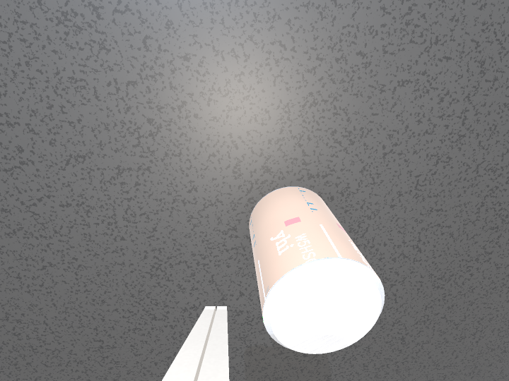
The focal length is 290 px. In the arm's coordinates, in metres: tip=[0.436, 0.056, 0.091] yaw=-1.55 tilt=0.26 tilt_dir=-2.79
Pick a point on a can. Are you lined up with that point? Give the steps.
Can: pixel (310, 274)
Spot straight below the gripper: (221, 160)
Gap right in the image ≈ 0.047 m
Gap up in the image ≈ -0.030 m
Image right, in the arm's axes = (cos(yaw), sin(yaw)) = (cos(-1.55), sin(-1.55)) = (0.021, -1.000)
Image up, in the arm's axes = (-sin(yaw), cos(yaw)) = (1.000, 0.021)
Move = gap right * image right + gap up * image up = 0.047 * (0.021, -1.000) + (-0.030) * (1.000, 0.021) = (-0.029, -0.048) m
New position = tip + move = (0.436, 0.056) + (-0.029, -0.048) = (0.407, 0.008) m
Distance to move = sqrt((-0.029)^2 + (-0.048)^2) = 0.056 m
Lined up (within 0.02 m)? 0.056 >= 0.02, so no
